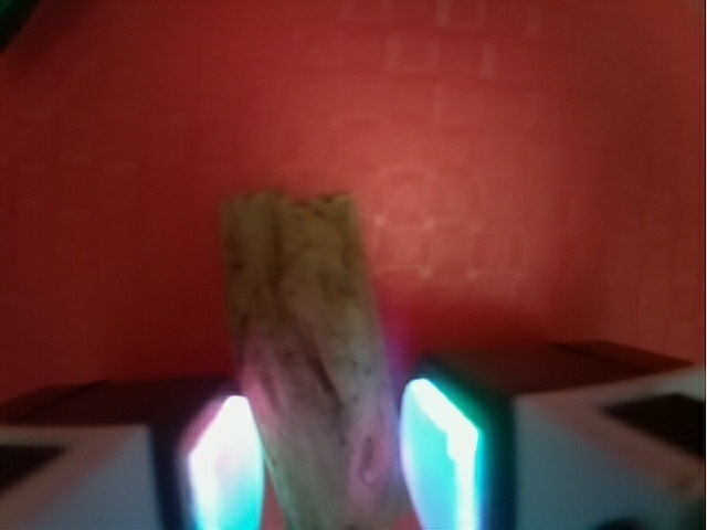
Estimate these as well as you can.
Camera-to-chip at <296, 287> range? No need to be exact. The chip at <296, 287> sits about 6 centimeters away.
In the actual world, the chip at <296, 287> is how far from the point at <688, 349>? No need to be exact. Close to 8 centimeters.
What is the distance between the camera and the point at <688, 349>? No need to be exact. About 6 centimeters.
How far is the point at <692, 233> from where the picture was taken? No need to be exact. About 6 centimeters.
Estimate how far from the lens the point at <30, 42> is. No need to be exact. Estimated at 6 centimeters.
